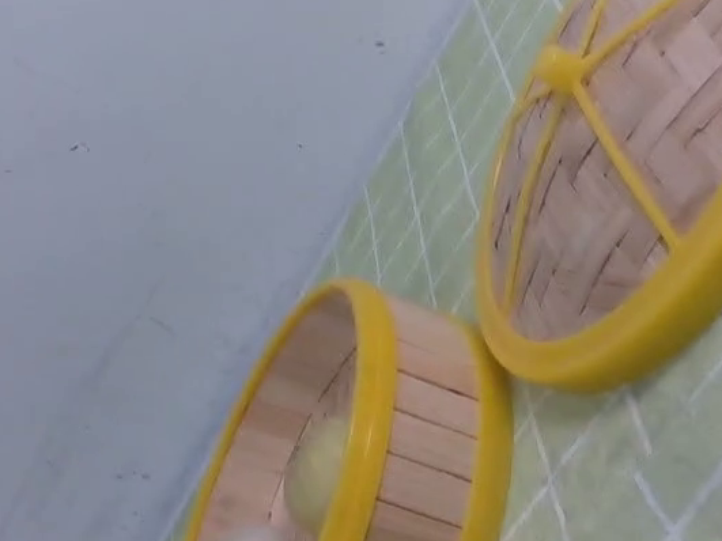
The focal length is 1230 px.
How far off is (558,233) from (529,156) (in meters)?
0.047

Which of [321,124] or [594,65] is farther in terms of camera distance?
[321,124]

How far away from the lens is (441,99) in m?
0.778

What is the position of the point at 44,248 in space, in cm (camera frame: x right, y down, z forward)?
(-23.5, -1.6, 91.5)

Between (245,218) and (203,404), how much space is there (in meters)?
0.171

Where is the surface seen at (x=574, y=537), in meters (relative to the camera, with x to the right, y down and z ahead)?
(0.075, 0.094, 0.431)

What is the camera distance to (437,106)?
0.786 metres

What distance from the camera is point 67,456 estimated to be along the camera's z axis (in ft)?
3.306

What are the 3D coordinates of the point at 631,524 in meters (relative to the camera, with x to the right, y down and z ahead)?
(0.089, 0.083, 0.401)

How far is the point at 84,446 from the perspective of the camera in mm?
1005

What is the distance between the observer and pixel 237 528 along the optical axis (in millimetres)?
663

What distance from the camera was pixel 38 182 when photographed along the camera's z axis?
2.918 ft

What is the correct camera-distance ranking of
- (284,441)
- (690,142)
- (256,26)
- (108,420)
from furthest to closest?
1. (108,420)
2. (256,26)
3. (284,441)
4. (690,142)

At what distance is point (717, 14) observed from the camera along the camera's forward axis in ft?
1.409

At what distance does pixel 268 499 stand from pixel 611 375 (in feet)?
0.931

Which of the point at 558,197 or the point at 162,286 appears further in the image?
the point at 162,286

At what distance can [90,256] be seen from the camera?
36.26 inches

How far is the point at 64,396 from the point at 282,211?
23.6cm

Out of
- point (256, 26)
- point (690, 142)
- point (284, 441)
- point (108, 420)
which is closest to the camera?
point (690, 142)

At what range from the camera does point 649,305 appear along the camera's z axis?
414 mm

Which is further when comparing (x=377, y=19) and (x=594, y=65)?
(x=377, y=19)

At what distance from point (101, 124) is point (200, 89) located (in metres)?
0.075

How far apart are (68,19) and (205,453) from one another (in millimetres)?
374
